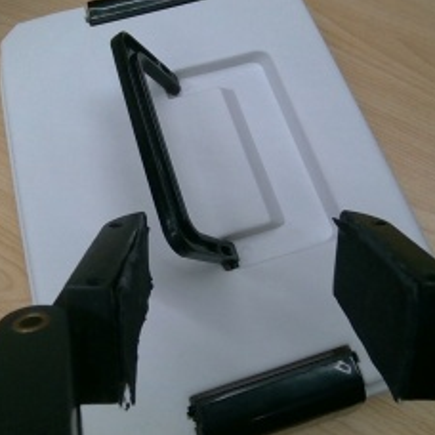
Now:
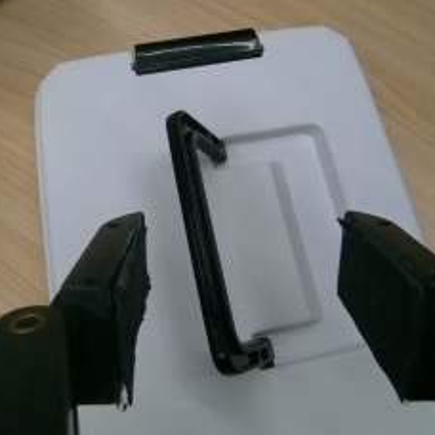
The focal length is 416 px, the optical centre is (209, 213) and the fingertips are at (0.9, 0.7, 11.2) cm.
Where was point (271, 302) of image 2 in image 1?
[231, 207]
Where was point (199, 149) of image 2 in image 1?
[148, 75]
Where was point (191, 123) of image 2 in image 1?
[135, 45]
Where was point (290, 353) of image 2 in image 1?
[254, 256]
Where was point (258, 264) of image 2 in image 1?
[215, 176]
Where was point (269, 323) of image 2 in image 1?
[231, 228]
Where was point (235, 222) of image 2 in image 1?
[191, 143]
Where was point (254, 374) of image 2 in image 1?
[220, 274]
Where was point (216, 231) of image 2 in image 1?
[170, 152]
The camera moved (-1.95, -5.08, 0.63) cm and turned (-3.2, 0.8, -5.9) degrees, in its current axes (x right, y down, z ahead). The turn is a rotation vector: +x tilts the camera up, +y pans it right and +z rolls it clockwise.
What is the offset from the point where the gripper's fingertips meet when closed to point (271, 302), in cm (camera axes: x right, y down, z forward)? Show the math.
Match in image 1: (231, 207)
Lens distortion: small
With the camera's turn undone = (231, 207) rotated by (3.2, -0.8, 5.9) degrees = (227, 186)
Shift in y = 186 - 302 = -116 px
Pixels from centre = 186 - 213 = -27 px
Depth = (focal length * move down - pixels from centre * move ahead) / shift = (416 * (-5.08) - (-27) * 0.63) / (-116) = (-2113.28 - (-17.01)) / (-116) = -2096.27 / (-116) = 18.1 cm
Right of the camera = (x - centre x) * depth / focal length = (271 - 209) * 18.1 / 416 = 2.7 cm
Down from the camera = (y - centre y) * depth / focal length = (302 - 213) * 18.1 / 416 = 3.9 cm
Offset = (right, down, depth) - fingertips = (2.7, 3.9, 18.1) - (0.9, 0.7, 11.2) = (1.8, 3.2, 6.9) cm
Would the fingertips close on that exact spot? no
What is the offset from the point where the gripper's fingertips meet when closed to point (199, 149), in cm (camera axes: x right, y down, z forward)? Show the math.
Match in image 1: (148, 75)
Lens distortion: small
With the camera's turn undone = (148, 75) rotated by (3.2, -0.8, 5.9) degrees = (157, 42)
Shift in y = 42 - 149 = -107 px
Pixels from centre = 42 - 213 = -171 px
Depth = (focal length * move down - pixels from centre * move ahead) / shift = (416 * (-5.08) - (-171) * 0.63) / (-107) = (-2113.28 - (-107.73)) / (-107) = -2005.55 / (-107) = 18.7 cm
Right of the camera = (x - centre x) * depth / focal length = (199 - 209) * 18.7 / 416 = -0.4 cm
Down from the camera = (y - centre y) * depth / focal length = (149 - 213) * 18.7 / 416 = -2.9 cm
Offset = (right, down, depth) - fingertips = (-0.4, -2.9, 18.7) - (0.9, 0.7, 11.2) = (-1.3, -3.6, 7.5) cm
Would the fingertips close on that exact spot? no
